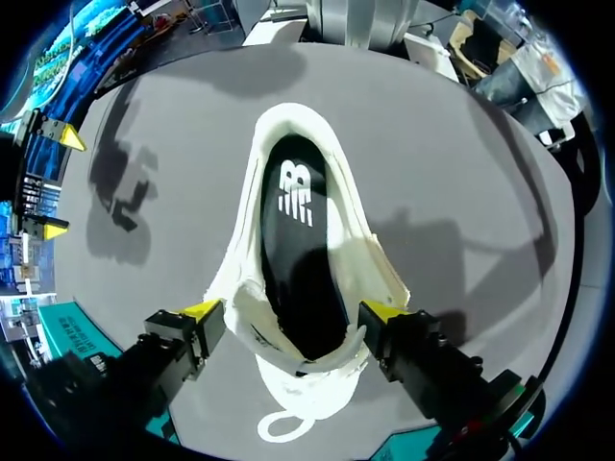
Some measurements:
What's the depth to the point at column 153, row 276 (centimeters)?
22.5 cm
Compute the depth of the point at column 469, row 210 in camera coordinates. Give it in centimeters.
19.4 cm
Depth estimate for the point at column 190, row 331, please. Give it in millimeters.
64 mm
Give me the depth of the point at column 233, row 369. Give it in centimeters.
20.6 cm
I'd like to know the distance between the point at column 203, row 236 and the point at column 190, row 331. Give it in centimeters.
17.6 cm
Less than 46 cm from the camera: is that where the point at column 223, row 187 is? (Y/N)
Y
